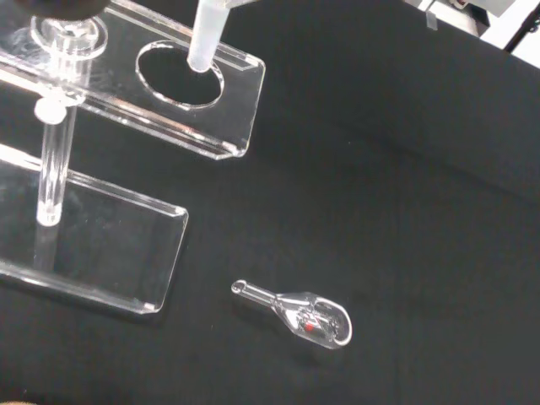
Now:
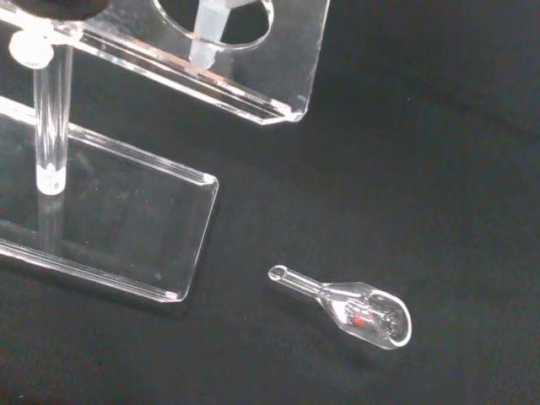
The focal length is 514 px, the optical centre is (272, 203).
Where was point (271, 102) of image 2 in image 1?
[222, 143]
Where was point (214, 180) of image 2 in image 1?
[185, 211]
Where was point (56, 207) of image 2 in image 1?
[52, 236]
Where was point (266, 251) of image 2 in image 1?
[229, 269]
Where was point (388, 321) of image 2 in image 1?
[333, 325]
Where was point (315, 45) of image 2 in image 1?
[254, 104]
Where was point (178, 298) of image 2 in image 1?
[155, 308]
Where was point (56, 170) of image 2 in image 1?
[54, 205]
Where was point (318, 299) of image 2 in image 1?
[273, 307]
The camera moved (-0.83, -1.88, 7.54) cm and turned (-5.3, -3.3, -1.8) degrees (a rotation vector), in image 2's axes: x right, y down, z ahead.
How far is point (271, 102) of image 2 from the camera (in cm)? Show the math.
In image 1: (222, 143)
Lens distortion: small
Corrected for the turn = (222, 143) rotated by (5.3, 3.3, 1.8) degrees = (254, 93)
Disparity in x = 254 − 271 = -17 px
Pixels from centre = 254 − 272 = -18 px
Depth = (focal length × move right − pixels from centre × move ahead) / disparity = (514 × (-0.83) − (-18) × 7.54) / (-17) = (-426.62 − (-135.72)) / (-17) = -290.9 / (-17) = 17.1 cm
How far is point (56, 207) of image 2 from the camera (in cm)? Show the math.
In image 1: (52, 236)
Lens distortion: small
Corrected for the turn = (52, 236) rotated by (5.3, 3.3, 1.8) degrees = (86, 182)
Disparity in x = 86 − 56 = 30 px
Pixels from centre = 86 − 272 = -186 px
Depth = (focal length × move right − pixels from centre × move ahead) / disparity = (514 × (-0.83) − (-186) × 7.54) / 30 = (-426.62 − (-1402.44)) / 30 = 975.82 / 30 = 32.5 cm
